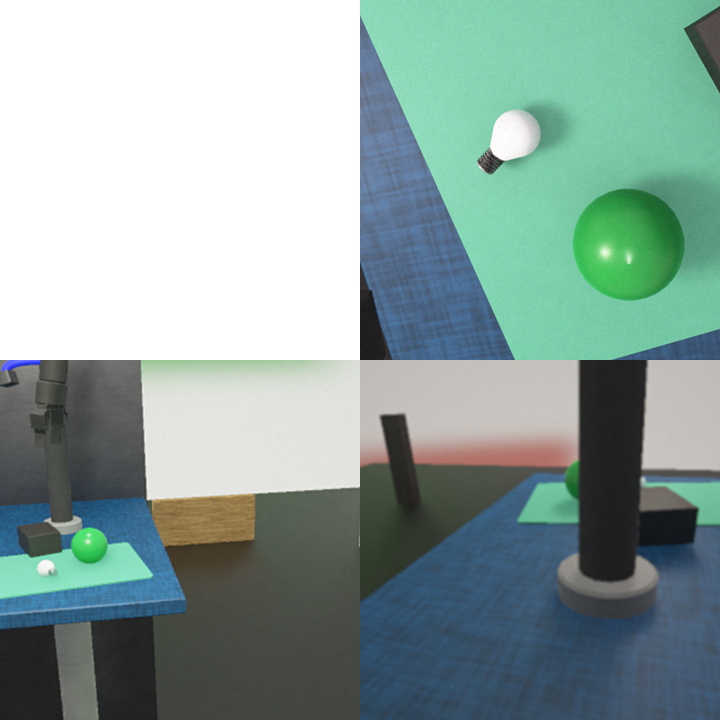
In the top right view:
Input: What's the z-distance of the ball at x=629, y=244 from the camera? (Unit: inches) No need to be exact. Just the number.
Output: 11
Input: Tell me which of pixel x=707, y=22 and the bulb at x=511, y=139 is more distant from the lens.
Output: bulb at x=511, y=139
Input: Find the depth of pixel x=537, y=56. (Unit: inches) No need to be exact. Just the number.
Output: 13
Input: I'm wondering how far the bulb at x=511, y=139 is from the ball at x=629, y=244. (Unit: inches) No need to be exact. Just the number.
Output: 4
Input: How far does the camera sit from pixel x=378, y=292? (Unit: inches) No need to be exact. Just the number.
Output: 15
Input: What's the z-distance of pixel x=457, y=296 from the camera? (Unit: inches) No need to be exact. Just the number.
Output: 15
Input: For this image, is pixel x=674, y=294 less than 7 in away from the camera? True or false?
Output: false
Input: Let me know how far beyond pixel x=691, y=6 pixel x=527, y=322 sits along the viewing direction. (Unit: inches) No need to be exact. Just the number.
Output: 3
